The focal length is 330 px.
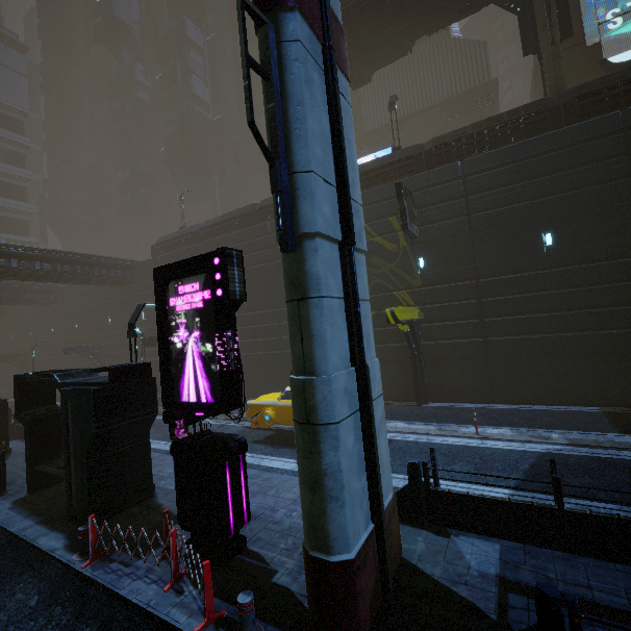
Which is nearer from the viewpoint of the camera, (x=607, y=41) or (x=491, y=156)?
(x=491, y=156)

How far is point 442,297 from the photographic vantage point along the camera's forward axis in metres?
17.0

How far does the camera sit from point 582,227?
47.0 ft

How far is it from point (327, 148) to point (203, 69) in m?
54.2

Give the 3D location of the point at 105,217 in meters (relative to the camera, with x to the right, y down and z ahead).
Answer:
(-35.38, -16.59, 55.13)

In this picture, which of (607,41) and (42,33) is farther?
(42,33)

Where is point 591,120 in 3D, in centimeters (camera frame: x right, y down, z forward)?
(1149, -813, 1394)

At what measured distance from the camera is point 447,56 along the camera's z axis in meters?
30.8

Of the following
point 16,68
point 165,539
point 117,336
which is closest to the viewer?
point 165,539

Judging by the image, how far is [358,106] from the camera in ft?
116

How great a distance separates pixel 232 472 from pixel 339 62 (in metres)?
8.09

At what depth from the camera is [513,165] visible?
15.4 metres

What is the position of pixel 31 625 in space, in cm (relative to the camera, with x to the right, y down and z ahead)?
(-542, 591, 637)

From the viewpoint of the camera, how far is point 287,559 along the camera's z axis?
6.44m

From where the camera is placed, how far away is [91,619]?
5984 millimetres

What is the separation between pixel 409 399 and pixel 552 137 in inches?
543

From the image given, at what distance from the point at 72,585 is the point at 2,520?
441cm

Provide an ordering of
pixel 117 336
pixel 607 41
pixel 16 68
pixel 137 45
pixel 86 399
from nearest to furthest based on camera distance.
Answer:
pixel 86 399 → pixel 607 41 → pixel 117 336 → pixel 137 45 → pixel 16 68

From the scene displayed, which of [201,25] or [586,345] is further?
[201,25]

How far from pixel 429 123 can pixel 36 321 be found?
49.8 m

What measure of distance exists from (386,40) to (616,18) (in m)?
14.5

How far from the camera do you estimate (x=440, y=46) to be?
102ft

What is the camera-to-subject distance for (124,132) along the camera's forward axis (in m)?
50.5
